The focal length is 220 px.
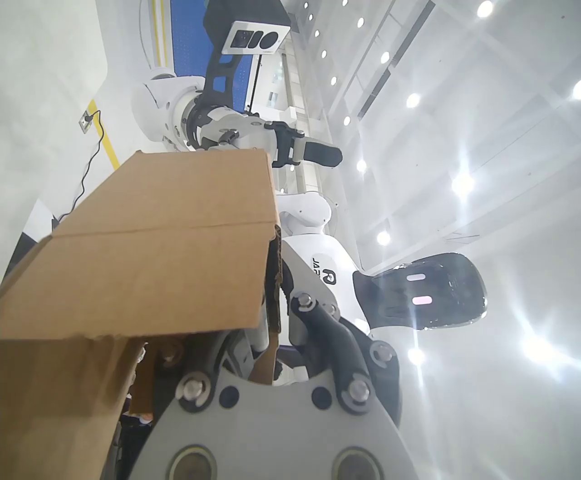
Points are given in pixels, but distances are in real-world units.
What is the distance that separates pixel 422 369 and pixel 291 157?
15.533 feet

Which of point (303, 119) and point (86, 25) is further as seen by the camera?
point (303, 119)

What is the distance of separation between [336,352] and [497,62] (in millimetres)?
5250

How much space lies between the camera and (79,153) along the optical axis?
4.182 feet

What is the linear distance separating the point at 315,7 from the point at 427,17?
12.449 ft

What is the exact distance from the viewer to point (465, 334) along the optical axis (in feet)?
10.212

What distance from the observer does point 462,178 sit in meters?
3.553

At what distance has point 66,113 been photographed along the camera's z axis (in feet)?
1.217

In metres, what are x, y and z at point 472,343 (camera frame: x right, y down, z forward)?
(2.898, 1.477, 3.040)

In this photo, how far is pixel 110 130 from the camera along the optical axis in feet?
5.290

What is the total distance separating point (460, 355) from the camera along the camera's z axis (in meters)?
3.149

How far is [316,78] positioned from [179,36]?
5259 millimetres

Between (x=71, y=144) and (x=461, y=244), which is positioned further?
(x=461, y=244)

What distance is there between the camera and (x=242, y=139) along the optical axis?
0.201 metres

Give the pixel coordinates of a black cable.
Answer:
(92, 157)

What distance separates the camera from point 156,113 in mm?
253

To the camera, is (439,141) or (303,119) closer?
(439,141)

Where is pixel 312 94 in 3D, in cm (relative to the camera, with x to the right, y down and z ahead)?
(102.4, -438.0, 624.1)
